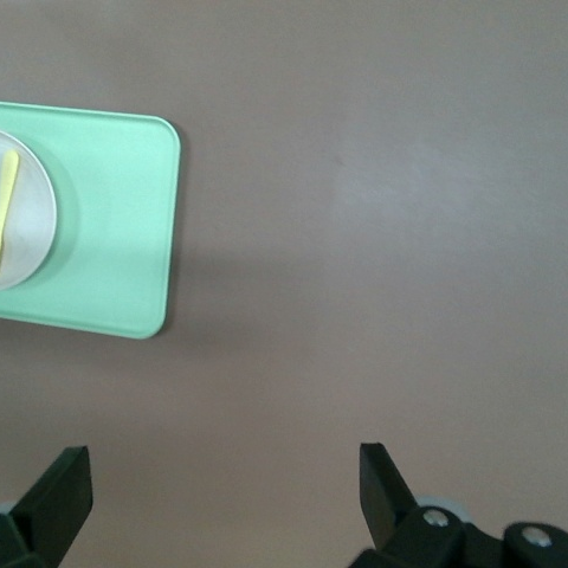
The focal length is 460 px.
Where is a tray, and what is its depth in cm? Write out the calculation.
Position in the image: (109, 162)
Edge pixels: (15, 319), (36, 106)
Size in the image = sqrt((36 - 15)^2 + (319 - 106)^2) = 214 px
Actual size: about 26.7 cm
Depth = focal length * actual size / size in the image = 460 * 26.7 / 214 = 57.4 cm
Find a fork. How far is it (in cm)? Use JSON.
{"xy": [10, 166], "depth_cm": 55.2}
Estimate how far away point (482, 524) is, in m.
0.551
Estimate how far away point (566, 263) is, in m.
0.501
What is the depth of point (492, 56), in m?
0.483
